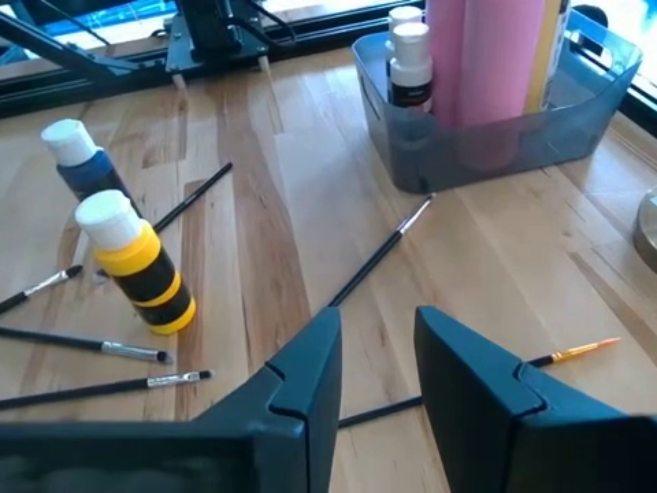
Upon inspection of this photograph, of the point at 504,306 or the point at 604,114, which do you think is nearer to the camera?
the point at 504,306

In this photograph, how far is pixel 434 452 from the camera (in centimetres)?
22.1

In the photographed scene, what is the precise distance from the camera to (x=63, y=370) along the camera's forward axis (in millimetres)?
285

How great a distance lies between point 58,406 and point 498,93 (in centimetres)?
35.1

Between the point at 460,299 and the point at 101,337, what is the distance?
238 millimetres

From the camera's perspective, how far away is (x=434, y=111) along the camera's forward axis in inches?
14.11

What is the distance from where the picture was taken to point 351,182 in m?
0.38

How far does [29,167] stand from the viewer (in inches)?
18.22

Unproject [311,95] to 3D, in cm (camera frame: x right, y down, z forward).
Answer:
(-1.9, -16.9, 49.7)

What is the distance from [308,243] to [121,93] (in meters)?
0.38

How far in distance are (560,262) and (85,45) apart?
71.6cm

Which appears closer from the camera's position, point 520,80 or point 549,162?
point 520,80

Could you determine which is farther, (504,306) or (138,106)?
(138,106)

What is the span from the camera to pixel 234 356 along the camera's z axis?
0.28m

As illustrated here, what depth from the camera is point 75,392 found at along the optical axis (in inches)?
10.63

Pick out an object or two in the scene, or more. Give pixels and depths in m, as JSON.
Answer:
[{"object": "thin brush", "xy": [378, 260], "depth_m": 0.313}]

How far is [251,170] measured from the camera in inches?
16.17

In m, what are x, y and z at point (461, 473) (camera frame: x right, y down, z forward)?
(0.023, 0.039, 0.076)
